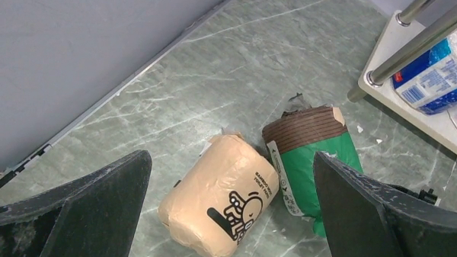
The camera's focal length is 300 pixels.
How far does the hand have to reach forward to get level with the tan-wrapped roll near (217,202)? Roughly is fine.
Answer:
2 inches.
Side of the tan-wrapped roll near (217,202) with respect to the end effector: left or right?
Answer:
Left.
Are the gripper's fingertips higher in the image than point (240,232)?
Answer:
Yes.
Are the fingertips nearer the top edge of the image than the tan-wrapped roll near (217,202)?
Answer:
Yes.
